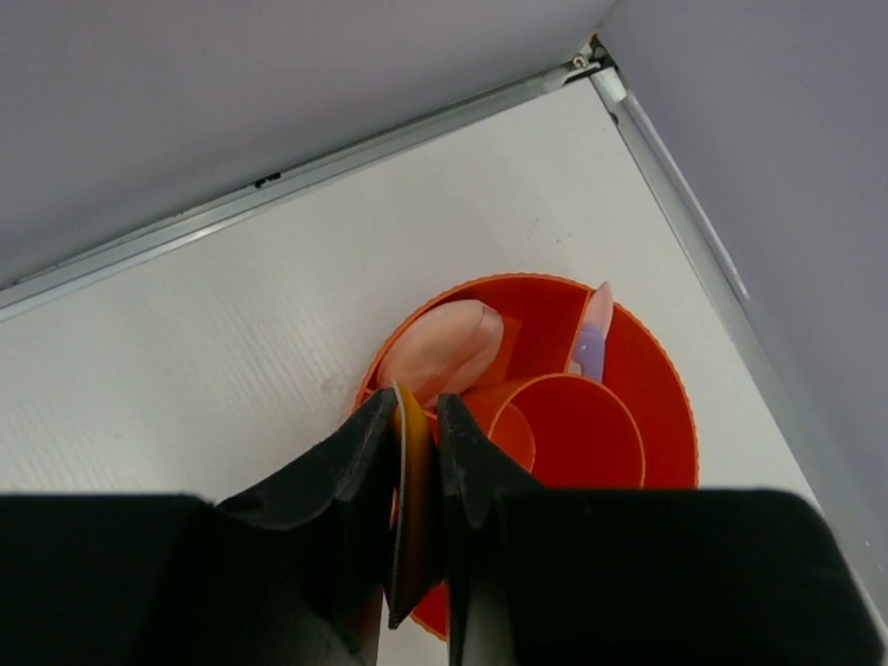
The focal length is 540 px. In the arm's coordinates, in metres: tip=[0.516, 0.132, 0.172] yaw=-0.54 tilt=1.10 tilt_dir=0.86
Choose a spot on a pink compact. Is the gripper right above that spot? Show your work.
Pink compact: at (444, 348)
Where the gripper would land: (342, 423)
Error right in the picture ≈ 0.025 m
Error up in the picture ≈ 0.026 m
Picture right, in the arm's axes = (cos(yaw), sin(yaw)) = (cos(-0.54), sin(-0.54)) = (0.858, -0.514)
Picture up, in the arm's axes = (-sin(yaw), cos(yaw)) = (0.514, 0.858)
Move = error right × picture right + error up × picture up = 0.025 × (0.858, -0.514) + 0.026 × (0.514, 0.858) = (0.035, 0.009) m
Goal = tip + move = (0.516, 0.132) + (0.035, 0.009) = (0.551, 0.141) m
Length of the move = √(0.035² + 0.009²) = 0.036 m
Lined up (within 0.02 m)? 0.036 ≥ 0.02, so no
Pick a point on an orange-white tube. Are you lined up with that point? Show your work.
Orange-white tube: at (412, 473)
Where the gripper would land: (342, 423)
Error right in the picture ≈ -0.012 m, after correcting for the viewing angle (in raw pixels, the point is right of the landing spot)
Error up in the picture ≈ -0.017 m
Picture right, in the arm's axes = (cos(yaw), sin(yaw)) = (cos(-0.54), sin(-0.54)) = (0.858, -0.514)
Picture up, in the arm's axes = (-sin(yaw), cos(yaw)) = (0.514, 0.858)
Move = error right × picture right + error up × picture up = -0.012 × (0.858, -0.514) + (-0.017) × (0.514, 0.858) = (-0.019, -0.008) m
Goal = tip + move = (0.516, 0.132) + (-0.019, -0.008) = (0.497, 0.124) m
Length of the move = √((-0.019)² + (-0.008)²) = 0.021 m
Lined up (within 0.02 m)? 0.021 ≥ 0.02, so no
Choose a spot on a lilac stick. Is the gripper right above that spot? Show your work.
Lilac stick: at (593, 340)
Where the gripper would land: (342, 423)
Error right in the picture ≈ 0.089 m
Error up in the picture ≈ 0.032 m
Picture right, in the arm's axes = (cos(yaw), sin(yaw)) = (cos(-0.54), sin(-0.54)) = (0.858, -0.514)
Picture up, in the arm's axes = (-sin(yaw), cos(yaw)) = (0.514, 0.858)
Move = error right × picture right + error up × picture up = 0.089 × (0.858, -0.514) + 0.032 × (0.514, 0.858) = (0.093, -0.018) m
Goal = tip + move = (0.516, 0.132) + (0.093, -0.018) = (0.609, 0.114) m
Length of the move = √(0.093² + (-0.018)²) = 0.095 m
Lined up (within 0.02 m)? 0.095 ≥ 0.02, so no
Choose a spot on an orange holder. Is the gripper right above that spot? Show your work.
Orange holder: at (652, 403)
Where the gripper would land: (342, 423)
Error right in the picture ≈ 0.128 m
Error up in the picture ≈ 0.008 m
Picture right, in the arm's axes = (cos(yaw), sin(yaw)) = (cos(-0.54), sin(-0.54)) = (0.858, -0.514)
Picture up, in the arm's axes = (-sin(yaw), cos(yaw)) = (0.514, 0.858)
Move = error right × picture right + error up × picture up = 0.128 × (0.858, -0.514) + 0.008 × (0.514, 0.858) = (0.114, -0.059) m
Goal = tip + move = (0.516, 0.132) + (0.114, -0.059) = (0.630, 0.073) m
Length of the move = √(0.114² + (-0.059)²) = 0.128 m
Lined up (within 0.02 m)? 0.128 ≥ 0.02, so no
